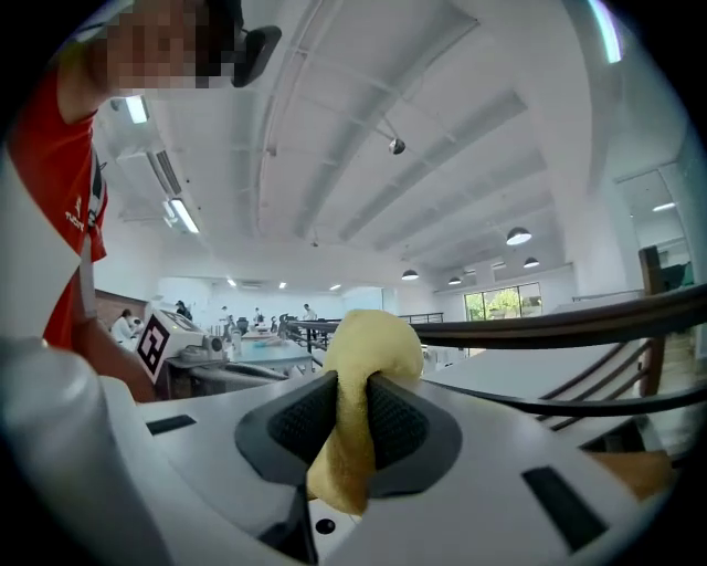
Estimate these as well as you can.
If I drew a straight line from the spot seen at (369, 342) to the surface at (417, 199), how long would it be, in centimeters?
444 cm
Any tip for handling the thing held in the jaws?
It looks soft, so grip it gently but firmly enough that it doesn't slip out.
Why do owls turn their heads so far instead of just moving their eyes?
Their eyes are fixed in their sockets, so they have to turn their heads to look around.
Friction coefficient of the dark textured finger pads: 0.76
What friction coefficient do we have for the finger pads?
0.76
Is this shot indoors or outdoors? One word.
Indoors
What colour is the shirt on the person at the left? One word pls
Red
